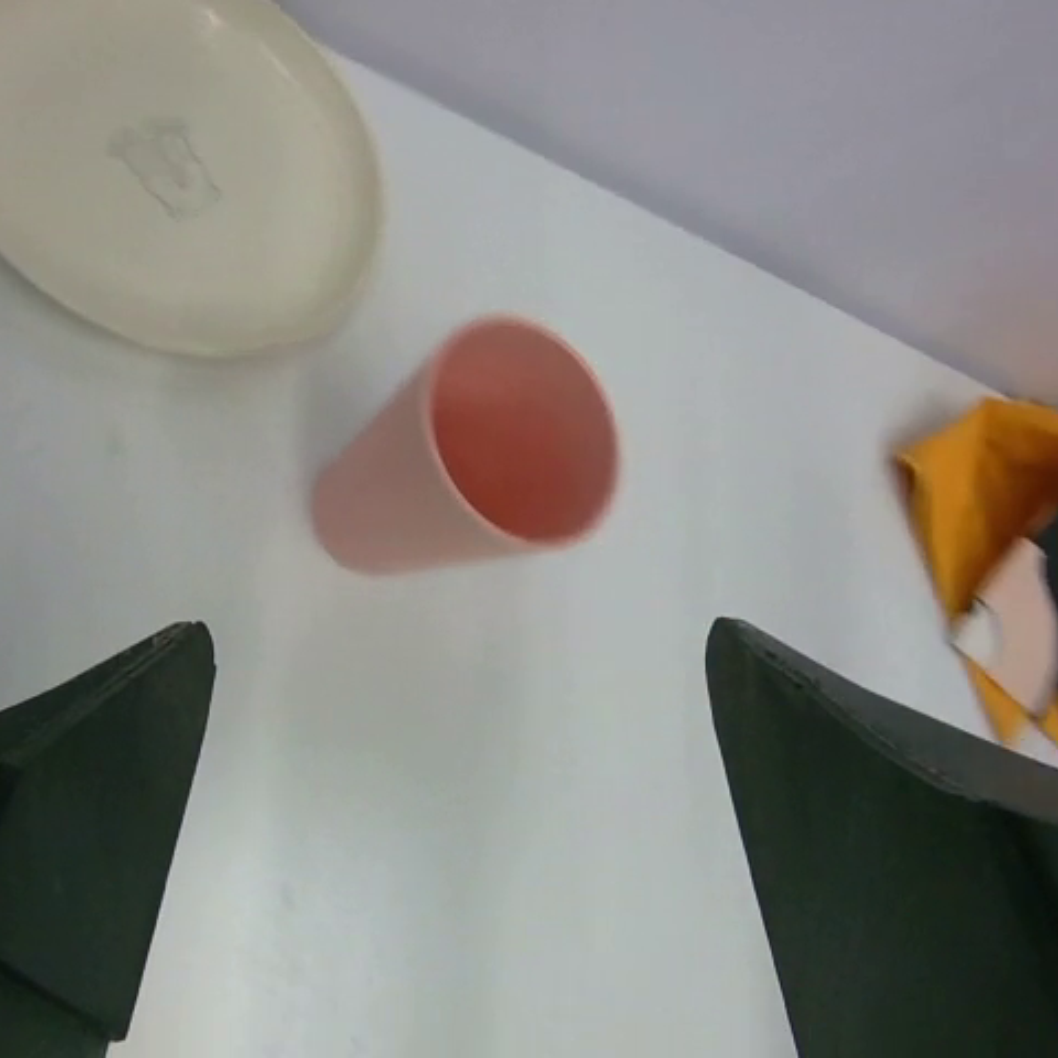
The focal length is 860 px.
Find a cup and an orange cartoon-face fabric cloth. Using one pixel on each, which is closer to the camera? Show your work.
Cup: at (490, 461), depth: about 36.9 cm
Orange cartoon-face fabric cloth: at (1019, 490), depth: about 68.8 cm
Depths: 36.9 < 68.8
Closer to the camera: cup
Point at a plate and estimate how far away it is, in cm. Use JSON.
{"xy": [162, 159], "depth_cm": 39.8}
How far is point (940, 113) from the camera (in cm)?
48.9
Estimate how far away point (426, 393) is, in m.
0.28
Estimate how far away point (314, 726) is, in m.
0.37
